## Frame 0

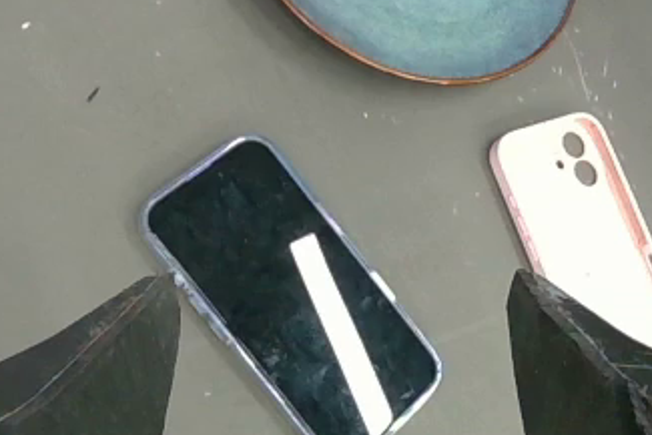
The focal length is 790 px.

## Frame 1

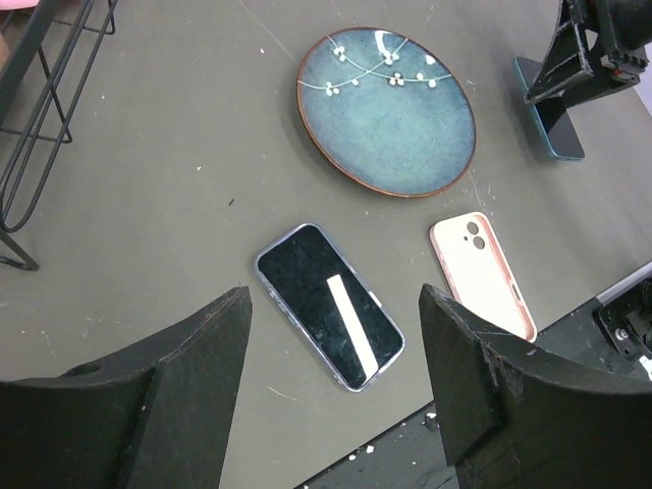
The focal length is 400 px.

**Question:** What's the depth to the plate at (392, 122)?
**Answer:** 44.3 cm

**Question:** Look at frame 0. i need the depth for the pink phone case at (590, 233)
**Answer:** 43.5 cm

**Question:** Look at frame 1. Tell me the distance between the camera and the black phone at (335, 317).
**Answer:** 35.5 cm

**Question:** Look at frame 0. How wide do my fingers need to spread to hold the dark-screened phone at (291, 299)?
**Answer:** 7.3 cm

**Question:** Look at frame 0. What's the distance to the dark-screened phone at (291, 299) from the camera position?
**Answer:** 35.3 cm

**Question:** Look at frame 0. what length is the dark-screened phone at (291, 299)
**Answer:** 14.9 cm

